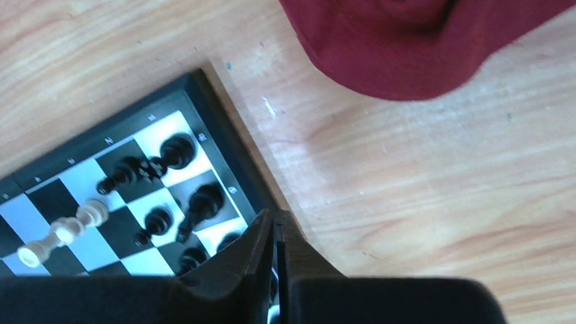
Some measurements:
The straight-line distance between the gripper tips and the red cloth located at (399,38) is 8.6 cm.
For the fingers to line up with the board located at (4,218), the hand should shift 18.4 cm to the left.
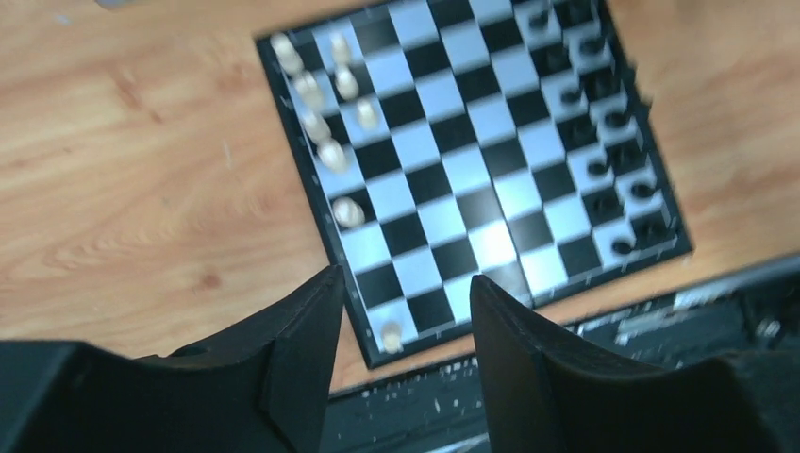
The straight-line distance between the gripper tips and the board located at (507,179) is 20.3 cm.
